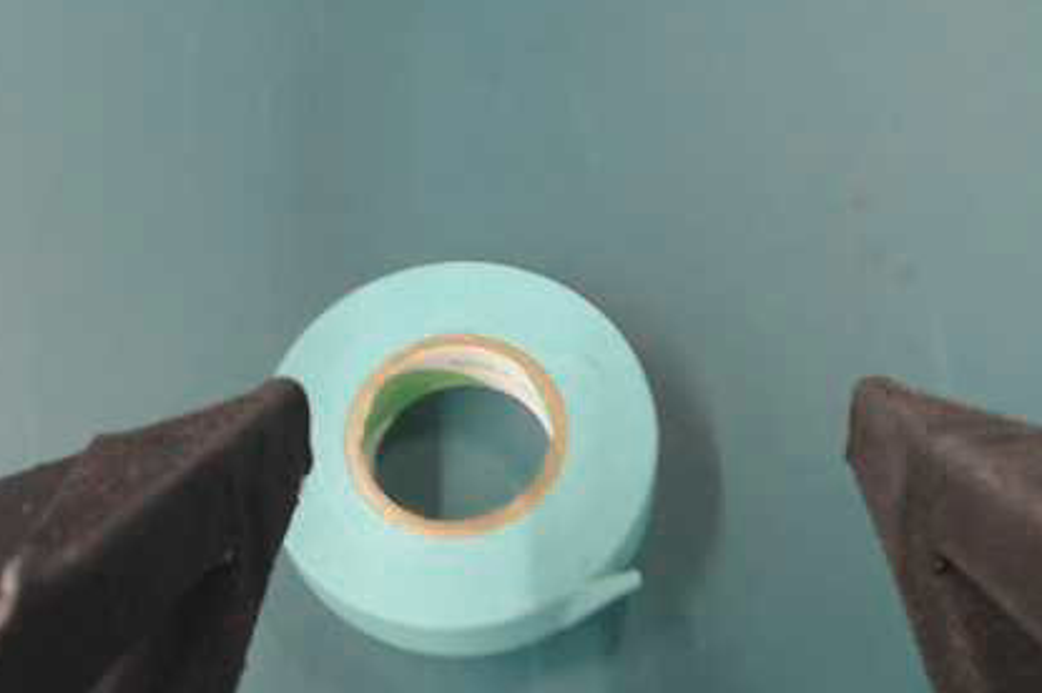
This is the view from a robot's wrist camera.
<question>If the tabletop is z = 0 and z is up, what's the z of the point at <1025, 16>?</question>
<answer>Its height is 0 mm.</answer>
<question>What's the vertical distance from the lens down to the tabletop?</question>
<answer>The camera is at 205 mm.</answer>
